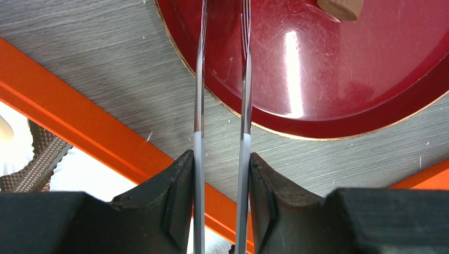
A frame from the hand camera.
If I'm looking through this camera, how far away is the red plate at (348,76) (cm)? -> 21.4 centimeters.
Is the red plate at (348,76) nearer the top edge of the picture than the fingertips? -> Yes.
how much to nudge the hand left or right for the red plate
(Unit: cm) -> Right 11.9 centimeters.
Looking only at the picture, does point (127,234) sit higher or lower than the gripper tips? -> Lower.
